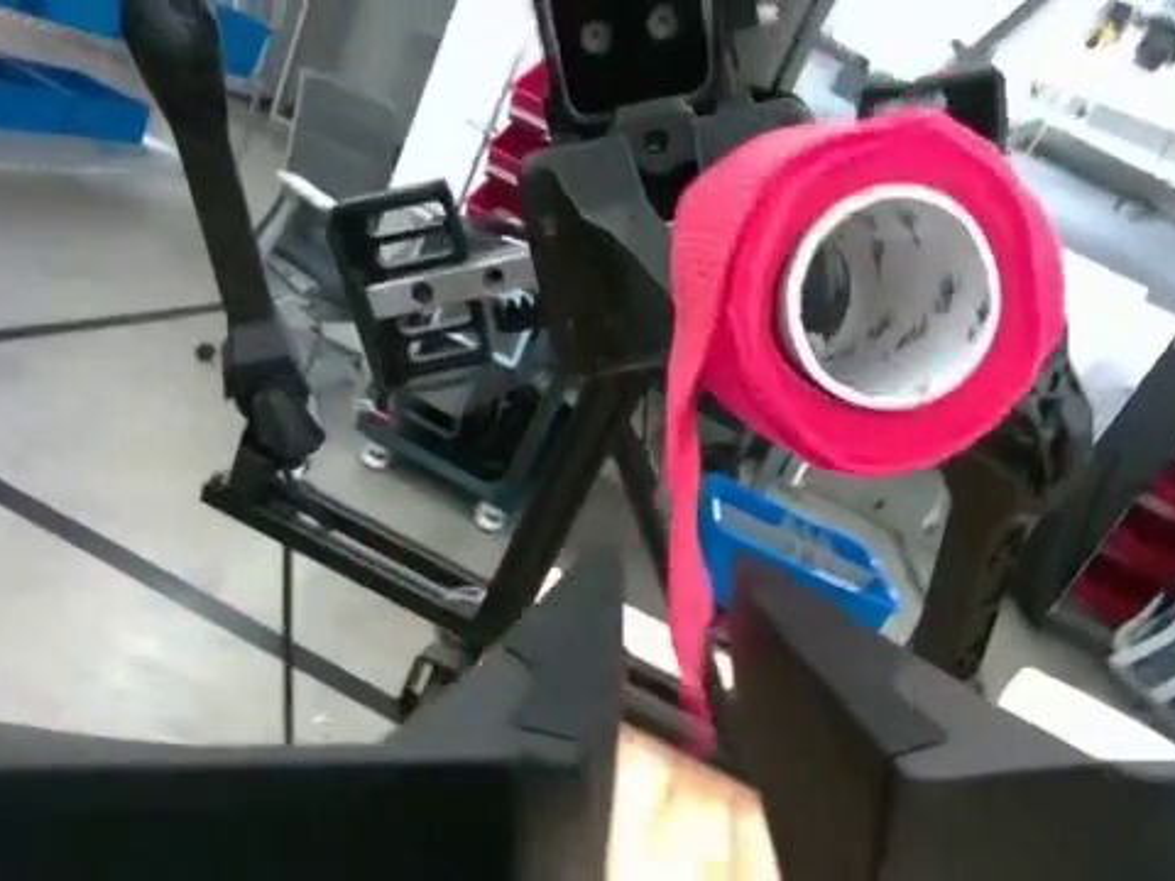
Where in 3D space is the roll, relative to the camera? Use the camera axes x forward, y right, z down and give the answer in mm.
[100, 36, -32]
